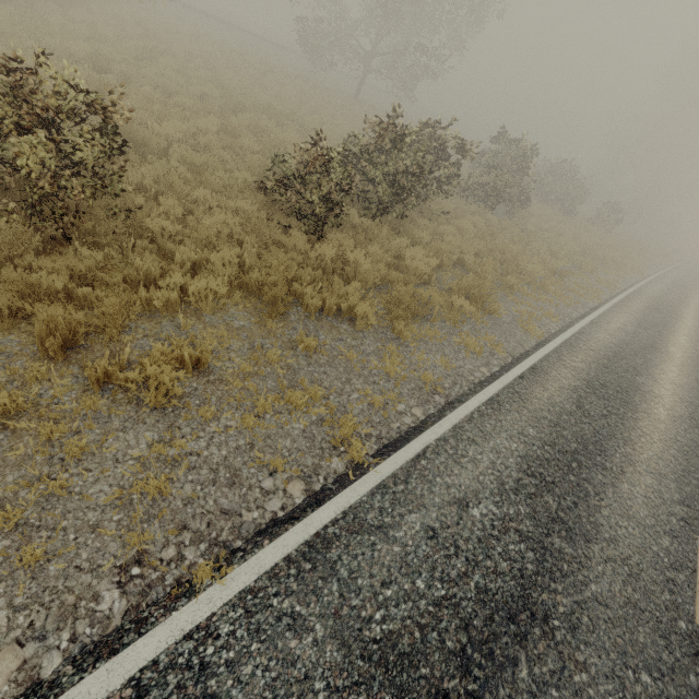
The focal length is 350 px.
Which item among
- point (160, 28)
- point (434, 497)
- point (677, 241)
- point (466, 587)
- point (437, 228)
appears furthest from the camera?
point (677, 241)

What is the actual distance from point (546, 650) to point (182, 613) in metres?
3.33

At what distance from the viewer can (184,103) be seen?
38.4 ft

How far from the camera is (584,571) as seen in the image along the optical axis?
13.6 ft

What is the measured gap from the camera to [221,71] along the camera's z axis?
674 inches

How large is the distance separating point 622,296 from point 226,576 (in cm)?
1850

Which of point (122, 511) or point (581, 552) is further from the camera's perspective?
point (581, 552)

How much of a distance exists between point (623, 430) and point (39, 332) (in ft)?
30.8

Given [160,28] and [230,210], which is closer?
[230,210]

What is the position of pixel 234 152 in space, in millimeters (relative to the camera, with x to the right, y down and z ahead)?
(-3549, -6072, 10766)

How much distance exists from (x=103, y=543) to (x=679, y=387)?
42.9ft

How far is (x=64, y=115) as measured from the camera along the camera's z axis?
5055 millimetres

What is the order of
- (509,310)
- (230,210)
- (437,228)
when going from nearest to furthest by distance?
1. (230,210)
2. (509,310)
3. (437,228)

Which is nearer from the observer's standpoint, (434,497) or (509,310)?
(434,497)

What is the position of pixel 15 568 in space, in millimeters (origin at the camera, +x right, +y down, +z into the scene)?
(-2476, 1625, 2594)

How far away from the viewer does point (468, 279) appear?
27.7 ft

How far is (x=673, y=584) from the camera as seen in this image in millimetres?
4477

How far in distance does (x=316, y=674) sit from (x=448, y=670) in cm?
115

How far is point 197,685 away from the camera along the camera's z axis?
2.40 meters

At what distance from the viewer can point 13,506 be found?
9.38 ft

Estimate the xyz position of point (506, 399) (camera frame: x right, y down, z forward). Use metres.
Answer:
(2.82, 0.89, 6.29)

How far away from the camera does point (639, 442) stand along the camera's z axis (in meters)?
6.72
